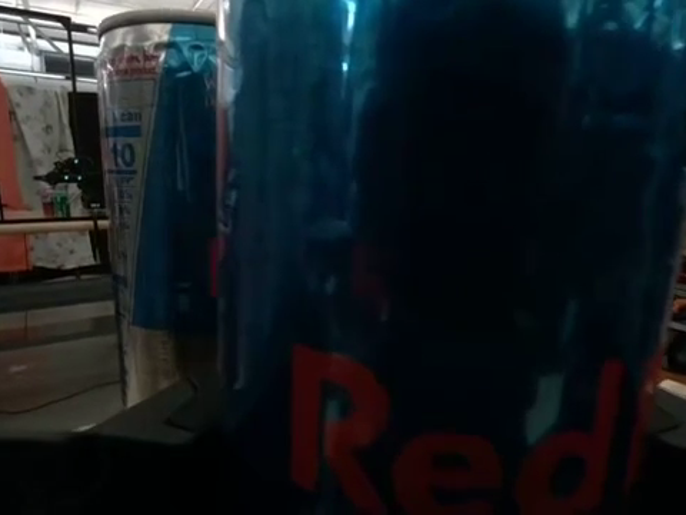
In camera coordinates, the point at (339, 182) has a depth of 5.1 cm.
Seen from the camera, the point at (592, 95) lies at a depth of 4.7 cm.
Comparing the point at (496, 89) with the point at (163, 398), the object at greater depth is the point at (163, 398).
Between the point at (89, 322) and the point at (539, 459), the one closer to the camera is the point at (539, 459).
From where the picture was taken, the point at (96, 418) is about 203.6 cm away.
